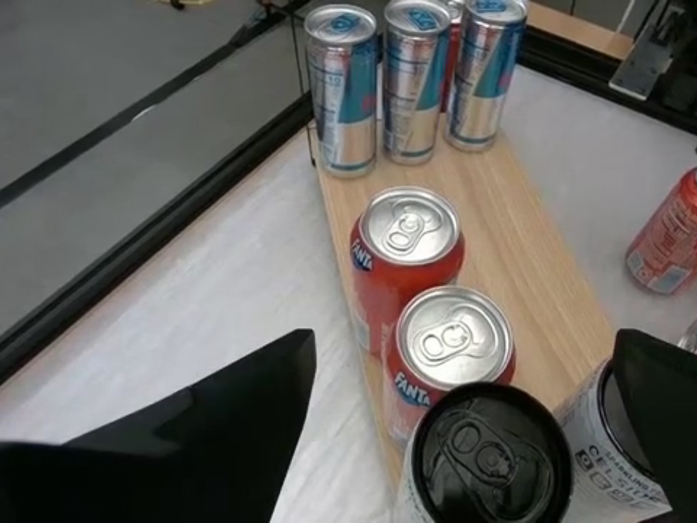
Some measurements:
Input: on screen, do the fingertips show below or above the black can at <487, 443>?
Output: above
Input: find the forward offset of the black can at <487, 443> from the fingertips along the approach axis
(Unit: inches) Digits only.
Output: 1.3
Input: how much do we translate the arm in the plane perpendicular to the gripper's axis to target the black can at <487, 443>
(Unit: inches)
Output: 0.5 right and 2.2 down
